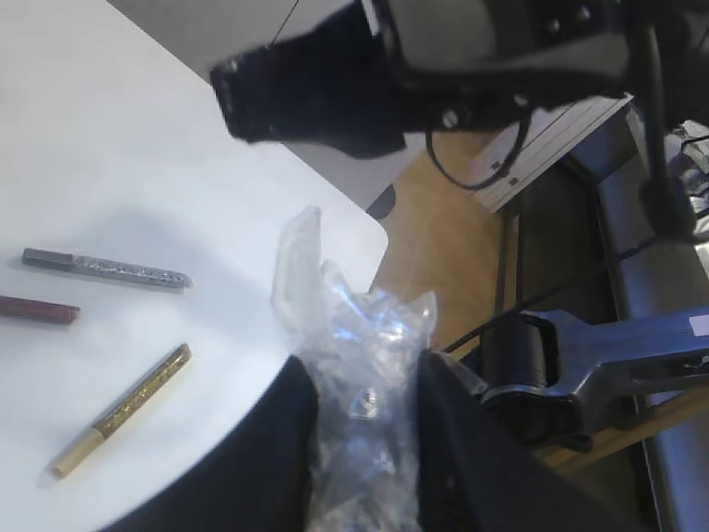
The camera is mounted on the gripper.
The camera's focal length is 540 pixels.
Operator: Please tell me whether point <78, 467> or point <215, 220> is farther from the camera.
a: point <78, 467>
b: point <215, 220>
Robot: b
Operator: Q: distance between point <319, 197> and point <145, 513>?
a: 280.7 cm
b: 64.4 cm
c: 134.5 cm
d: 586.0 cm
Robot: b
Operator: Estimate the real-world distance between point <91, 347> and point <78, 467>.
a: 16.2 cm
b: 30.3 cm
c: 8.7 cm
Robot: c
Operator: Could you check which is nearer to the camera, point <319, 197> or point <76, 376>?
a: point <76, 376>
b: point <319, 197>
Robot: a
